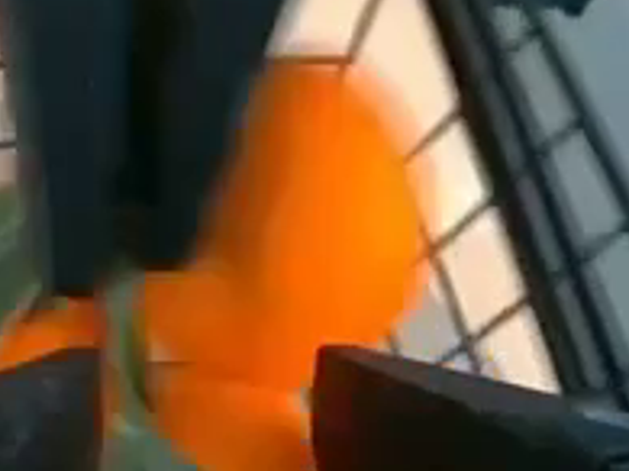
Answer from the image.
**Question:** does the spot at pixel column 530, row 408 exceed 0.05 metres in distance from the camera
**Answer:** yes

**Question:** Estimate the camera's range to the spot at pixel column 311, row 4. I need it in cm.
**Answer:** ~44.7 centimetres

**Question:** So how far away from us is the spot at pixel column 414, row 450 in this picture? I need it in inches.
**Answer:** ~3.5 inches

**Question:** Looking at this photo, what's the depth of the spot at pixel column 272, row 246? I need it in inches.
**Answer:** ~4.5 inches

